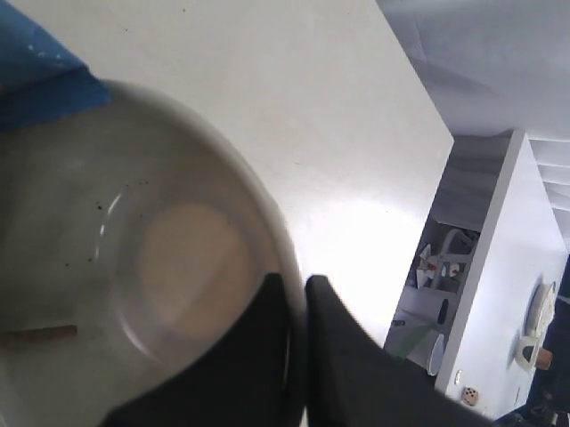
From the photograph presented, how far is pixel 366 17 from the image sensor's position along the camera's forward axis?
1.368 feet

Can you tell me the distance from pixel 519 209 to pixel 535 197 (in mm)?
134

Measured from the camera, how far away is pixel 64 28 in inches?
8.68

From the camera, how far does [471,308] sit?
91.7 centimetres

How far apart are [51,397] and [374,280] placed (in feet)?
1.458

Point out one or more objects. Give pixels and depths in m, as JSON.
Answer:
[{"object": "white bowl", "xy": [134, 258], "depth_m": 0.171}]

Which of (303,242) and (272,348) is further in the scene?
(303,242)

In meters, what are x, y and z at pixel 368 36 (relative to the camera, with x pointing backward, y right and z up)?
(-0.425, 0.081, 0.154)

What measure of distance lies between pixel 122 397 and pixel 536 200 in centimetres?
123.8

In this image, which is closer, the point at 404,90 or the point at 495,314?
the point at 404,90

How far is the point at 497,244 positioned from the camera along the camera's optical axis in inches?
38.00

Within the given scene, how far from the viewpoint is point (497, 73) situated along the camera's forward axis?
800 millimetres

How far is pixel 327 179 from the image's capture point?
1.390ft

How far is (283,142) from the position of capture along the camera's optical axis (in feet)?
1.195

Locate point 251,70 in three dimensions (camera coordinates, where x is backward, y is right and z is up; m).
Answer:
(-0.320, -0.024, 0.092)

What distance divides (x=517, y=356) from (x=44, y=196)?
1653 millimetres

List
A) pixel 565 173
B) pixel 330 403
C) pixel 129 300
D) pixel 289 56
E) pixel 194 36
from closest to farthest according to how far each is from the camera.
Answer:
pixel 330 403
pixel 129 300
pixel 194 36
pixel 289 56
pixel 565 173

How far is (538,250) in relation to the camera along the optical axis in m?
1.363
